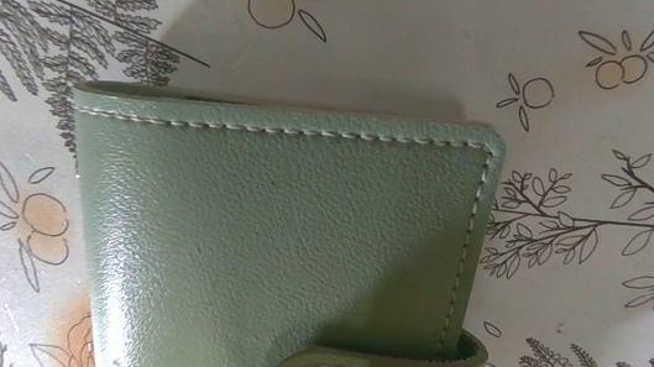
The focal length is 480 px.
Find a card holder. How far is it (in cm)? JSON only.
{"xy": [286, 230], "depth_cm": 8.3}
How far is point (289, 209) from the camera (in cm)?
8.1
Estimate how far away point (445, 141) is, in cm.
7.8
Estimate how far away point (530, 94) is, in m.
0.090
